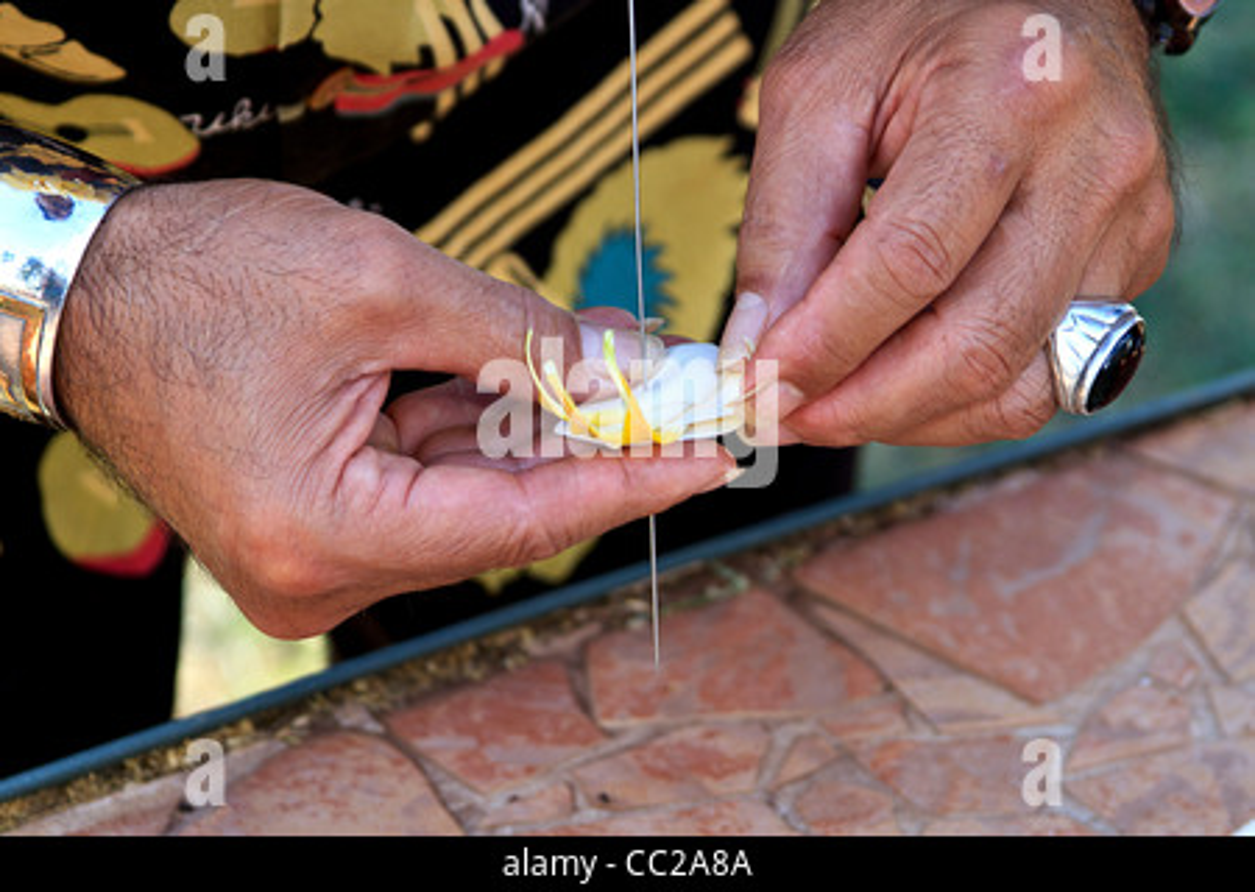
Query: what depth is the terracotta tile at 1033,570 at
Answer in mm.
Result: The terracotta tile at 1033,570 sits about 512 mm away.
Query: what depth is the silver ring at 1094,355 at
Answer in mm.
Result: The silver ring at 1094,355 sits about 388 mm away.
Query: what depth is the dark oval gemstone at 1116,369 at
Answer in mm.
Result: The dark oval gemstone at 1116,369 sits about 391 mm away.
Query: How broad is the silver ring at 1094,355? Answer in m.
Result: Somewhere near 0.021 m.
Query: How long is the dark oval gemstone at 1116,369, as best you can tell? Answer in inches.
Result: Approximately 0.7 in.
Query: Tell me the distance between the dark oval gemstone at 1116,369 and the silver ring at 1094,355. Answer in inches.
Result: Best guess: 0.2 in.
